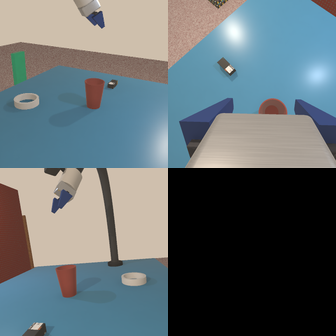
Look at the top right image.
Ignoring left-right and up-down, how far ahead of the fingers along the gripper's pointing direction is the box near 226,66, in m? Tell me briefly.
Looks like 0.312 meters.
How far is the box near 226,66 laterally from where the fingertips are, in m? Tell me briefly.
Probably 0.137 meters left.
